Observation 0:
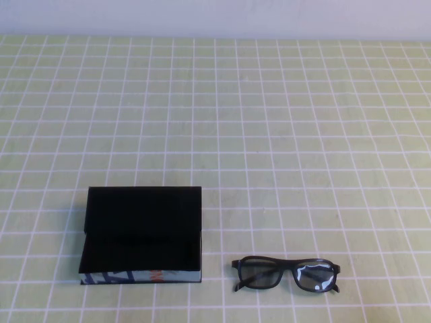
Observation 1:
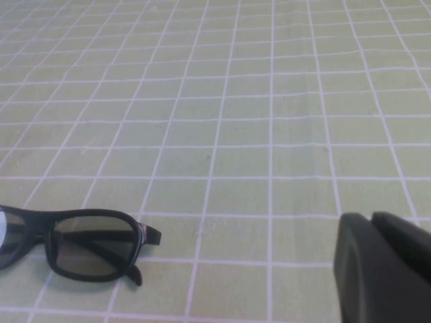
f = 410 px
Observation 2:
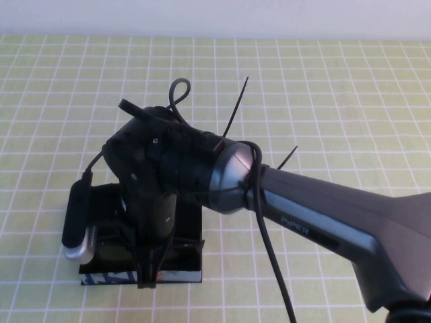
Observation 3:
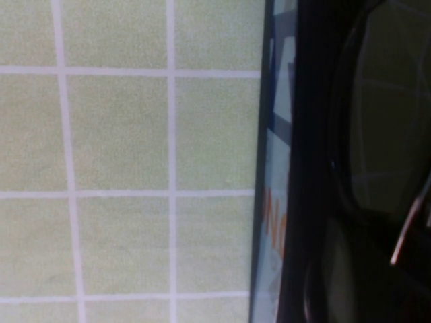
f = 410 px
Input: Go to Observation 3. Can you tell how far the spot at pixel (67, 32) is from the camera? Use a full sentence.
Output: Along the camera's viewing axis, the spot at pixel (67, 32) is 14.2 centimeters out.
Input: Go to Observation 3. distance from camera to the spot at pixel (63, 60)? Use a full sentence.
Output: The z-distance from the camera to the spot at pixel (63, 60) is 14.5 centimeters.
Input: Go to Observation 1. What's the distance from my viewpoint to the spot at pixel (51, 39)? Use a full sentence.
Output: Relative to the camera, the spot at pixel (51, 39) sits at a depth of 63.9 centimeters.
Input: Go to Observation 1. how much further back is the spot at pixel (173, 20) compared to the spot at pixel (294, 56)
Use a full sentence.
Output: Along the viewing axis, the spot at pixel (173, 20) lies beyond the spot at pixel (294, 56) by 13.7 centimeters.
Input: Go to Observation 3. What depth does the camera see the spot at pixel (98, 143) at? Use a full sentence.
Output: Measured from the camera, the spot at pixel (98, 143) is 15.4 centimeters away.
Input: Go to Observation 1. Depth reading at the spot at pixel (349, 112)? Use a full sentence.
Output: By my estimate, the spot at pixel (349, 112) is 41.4 centimeters from the camera.
